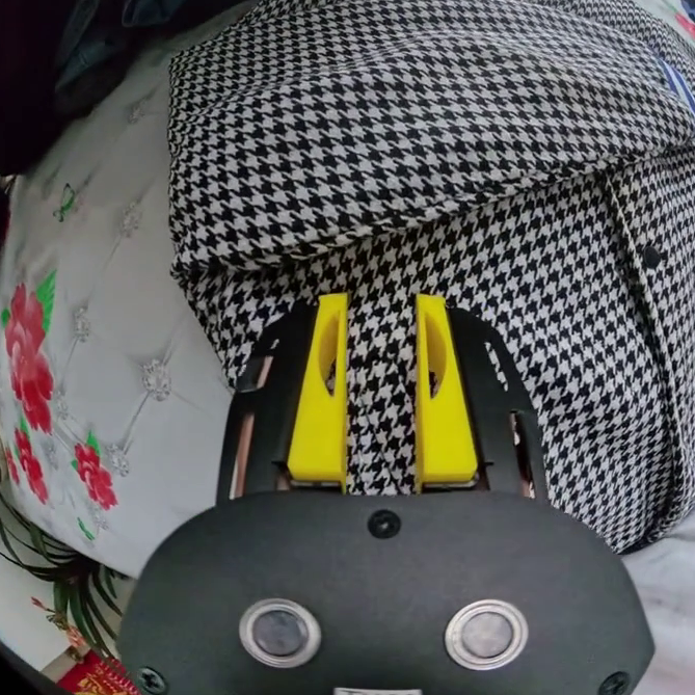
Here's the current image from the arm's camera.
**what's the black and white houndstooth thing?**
a folded garment

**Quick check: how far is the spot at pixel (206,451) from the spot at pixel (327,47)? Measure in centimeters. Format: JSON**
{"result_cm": 31.8}

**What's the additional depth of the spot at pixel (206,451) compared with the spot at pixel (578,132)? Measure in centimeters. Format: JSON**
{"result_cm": 10.3}

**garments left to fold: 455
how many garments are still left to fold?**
455 garments

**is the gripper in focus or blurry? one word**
focused

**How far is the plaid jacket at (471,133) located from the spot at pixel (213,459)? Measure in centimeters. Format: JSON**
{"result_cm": 28.8}

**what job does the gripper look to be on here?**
It seems to be folding or handling clothing on a bed.

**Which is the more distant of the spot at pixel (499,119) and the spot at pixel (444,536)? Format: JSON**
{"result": "spot at pixel (499,119)"}

